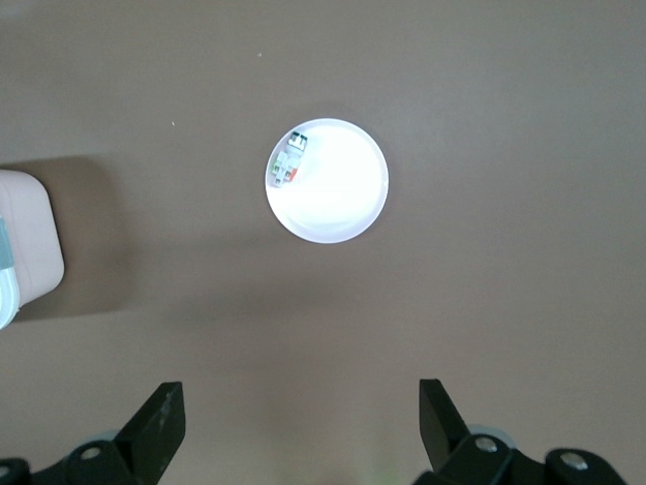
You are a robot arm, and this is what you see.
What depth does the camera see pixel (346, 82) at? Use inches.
~23.2 in.
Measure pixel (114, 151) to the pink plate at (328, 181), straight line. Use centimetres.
~33.8 cm.
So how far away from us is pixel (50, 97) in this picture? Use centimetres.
~61.6 cm.
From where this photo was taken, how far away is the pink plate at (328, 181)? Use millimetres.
~612 mm.
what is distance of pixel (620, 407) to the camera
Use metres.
~0.652 m.
